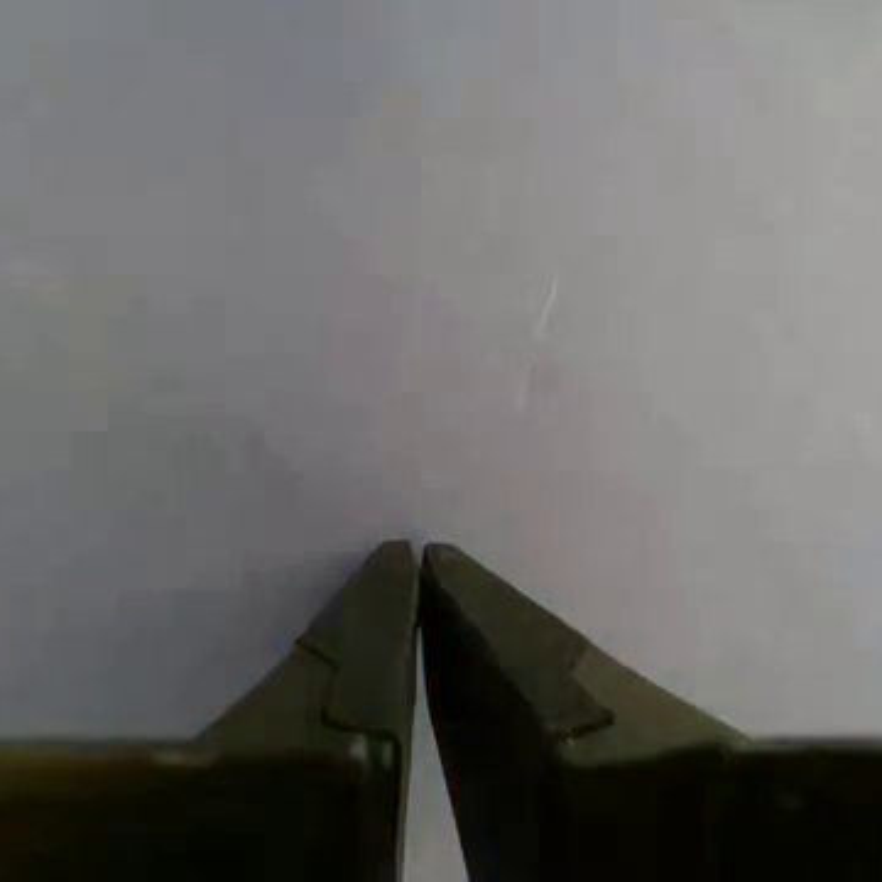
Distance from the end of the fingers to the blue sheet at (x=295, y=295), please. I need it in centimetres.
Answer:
4.3 centimetres.
